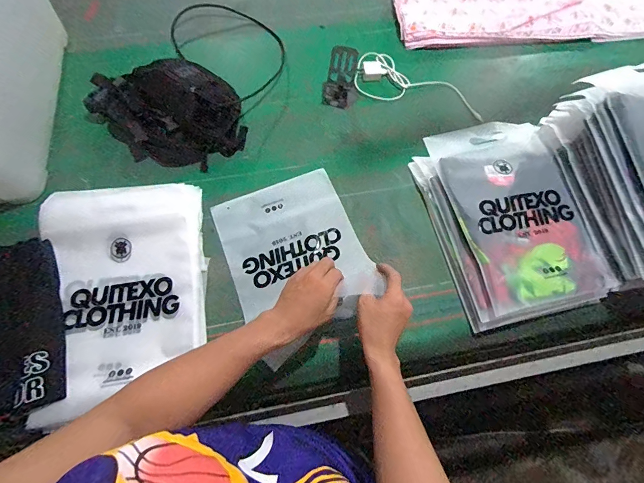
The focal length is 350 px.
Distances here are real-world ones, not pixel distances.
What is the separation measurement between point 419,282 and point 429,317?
0.066 meters

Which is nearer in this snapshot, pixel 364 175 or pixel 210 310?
pixel 210 310

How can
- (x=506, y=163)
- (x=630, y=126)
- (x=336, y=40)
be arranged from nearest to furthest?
(x=630, y=126) → (x=506, y=163) → (x=336, y=40)

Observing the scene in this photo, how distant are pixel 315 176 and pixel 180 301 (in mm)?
359

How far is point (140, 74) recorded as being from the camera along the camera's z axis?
2.528 ft

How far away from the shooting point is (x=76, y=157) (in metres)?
0.735

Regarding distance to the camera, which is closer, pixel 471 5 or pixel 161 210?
pixel 161 210

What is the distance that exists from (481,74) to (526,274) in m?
0.539

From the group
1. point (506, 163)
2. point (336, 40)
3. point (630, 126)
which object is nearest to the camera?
point (630, 126)

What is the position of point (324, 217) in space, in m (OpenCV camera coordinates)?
(0.005, -0.049, 0.699)

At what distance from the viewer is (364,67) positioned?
830 mm

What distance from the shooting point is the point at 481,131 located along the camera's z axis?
70.3 centimetres

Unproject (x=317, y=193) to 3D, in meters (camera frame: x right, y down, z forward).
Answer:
(-0.010, -0.100, 0.718)

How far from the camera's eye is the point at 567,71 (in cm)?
85.5

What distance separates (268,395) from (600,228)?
65.3cm

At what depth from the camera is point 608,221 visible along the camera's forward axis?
2.014ft

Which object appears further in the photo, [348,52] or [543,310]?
[348,52]

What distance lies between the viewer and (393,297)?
0.505 m

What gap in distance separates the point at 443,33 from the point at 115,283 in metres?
0.925

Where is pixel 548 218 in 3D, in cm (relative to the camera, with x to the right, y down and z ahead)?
(41.9, -4.2, 64.3)

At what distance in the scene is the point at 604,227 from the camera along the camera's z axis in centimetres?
62.1

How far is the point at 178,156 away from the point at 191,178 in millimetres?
60

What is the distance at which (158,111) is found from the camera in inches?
29.48
